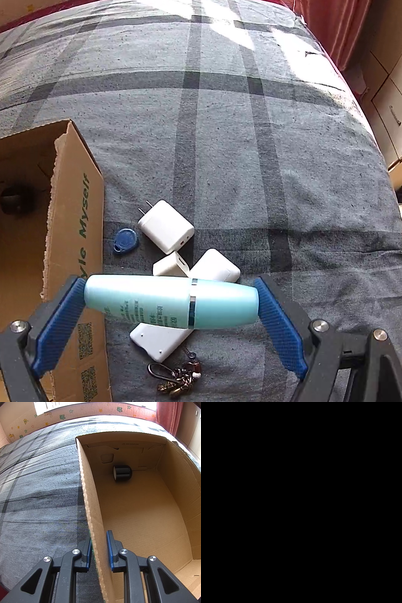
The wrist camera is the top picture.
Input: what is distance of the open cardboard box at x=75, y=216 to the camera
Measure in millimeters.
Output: 183
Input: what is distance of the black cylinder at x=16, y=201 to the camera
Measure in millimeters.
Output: 234
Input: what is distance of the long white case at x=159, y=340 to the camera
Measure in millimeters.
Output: 204
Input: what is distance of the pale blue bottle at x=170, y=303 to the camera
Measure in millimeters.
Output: 98
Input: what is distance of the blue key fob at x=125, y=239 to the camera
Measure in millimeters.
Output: 252
